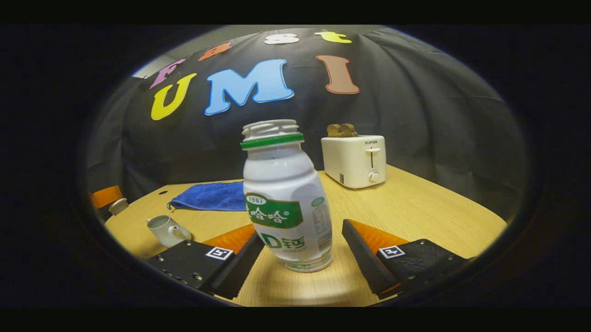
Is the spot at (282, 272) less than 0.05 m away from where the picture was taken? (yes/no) No
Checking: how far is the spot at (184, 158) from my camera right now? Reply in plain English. It's about 0.49 m away.
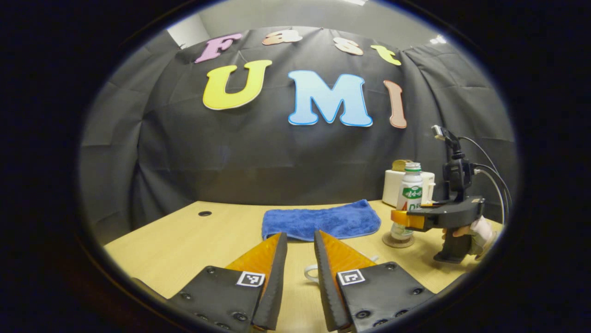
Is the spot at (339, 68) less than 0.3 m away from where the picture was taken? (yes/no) No
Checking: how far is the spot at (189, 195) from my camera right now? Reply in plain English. It's about 0.66 m away.
